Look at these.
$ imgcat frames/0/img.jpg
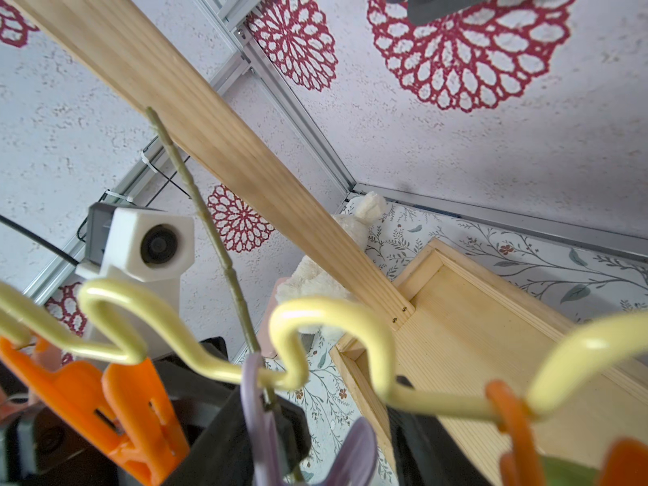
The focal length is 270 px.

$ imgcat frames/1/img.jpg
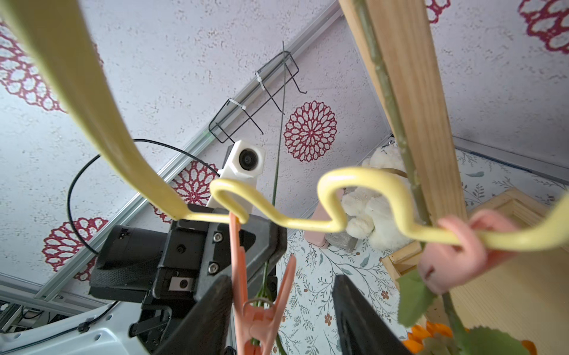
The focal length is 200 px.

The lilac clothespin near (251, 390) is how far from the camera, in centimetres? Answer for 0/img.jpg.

8.3 cm

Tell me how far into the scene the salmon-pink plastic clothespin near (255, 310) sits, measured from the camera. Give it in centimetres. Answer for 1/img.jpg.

9.8 cm

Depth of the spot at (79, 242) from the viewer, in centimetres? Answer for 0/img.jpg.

45.2 cm

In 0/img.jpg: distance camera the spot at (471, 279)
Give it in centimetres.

38.6 cm

